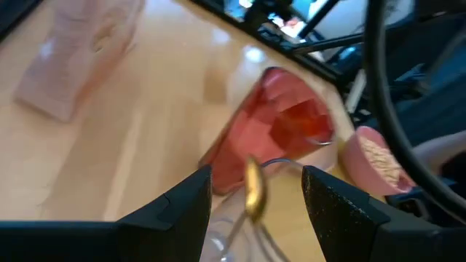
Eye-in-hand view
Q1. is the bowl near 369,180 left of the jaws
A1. no

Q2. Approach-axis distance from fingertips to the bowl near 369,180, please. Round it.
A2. 0.31 metres

